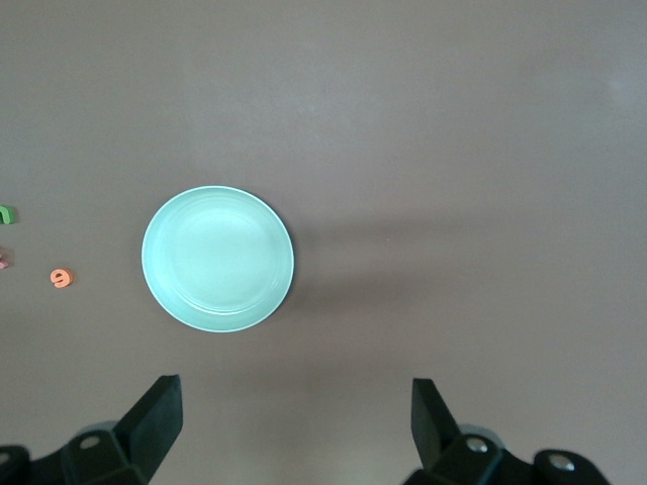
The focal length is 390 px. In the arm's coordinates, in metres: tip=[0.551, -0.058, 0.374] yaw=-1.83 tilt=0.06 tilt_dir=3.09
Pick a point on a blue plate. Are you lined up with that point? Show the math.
Blue plate: at (216, 248)
Going straight down, the gripper lands at: (311, 240)
Gap right in the image ≈ -0.128 m
Gap up in the image ≈ -0.008 m
Image right, in the arm's axes = (cos(yaw), sin(yaw)) = (cos(-1.83), sin(-1.83)) = (-0.256, -0.967)
Image up, in the arm's axes = (-sin(yaw), cos(yaw)) = (0.967, -0.256)
Move = gap right · image right + gap up · image up = -0.128 · (-0.256, -0.967) + (-0.008) · (0.967, -0.256) = (0.025, 0.126) m
Goal = tip + move = (0.551, -0.058) + (0.025, 0.126) = (0.576, 0.068) m
Length of the move = √(0.025² + 0.126²) = 0.128 m
Lined up (within 0.02 m)? 0.128 ≥ 0.02, so no
